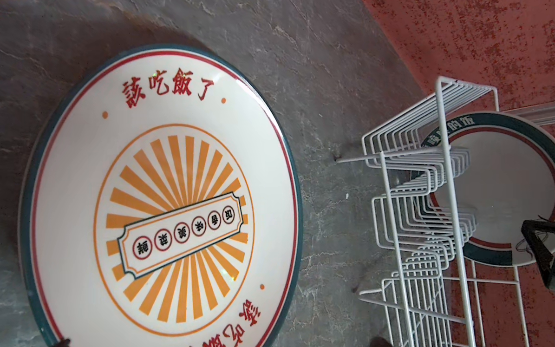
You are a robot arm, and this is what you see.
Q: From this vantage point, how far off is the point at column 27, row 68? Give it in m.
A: I'd estimate 0.141m.
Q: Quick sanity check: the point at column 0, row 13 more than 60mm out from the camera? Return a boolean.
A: true
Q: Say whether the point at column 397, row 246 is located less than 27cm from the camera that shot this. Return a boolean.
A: false
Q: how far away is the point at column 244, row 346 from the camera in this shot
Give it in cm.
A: Its depth is about 21.3cm.
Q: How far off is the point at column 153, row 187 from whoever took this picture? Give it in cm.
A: 18.3cm, roughly.
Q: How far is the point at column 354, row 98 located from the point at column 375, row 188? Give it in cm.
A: Approximately 11.9cm.
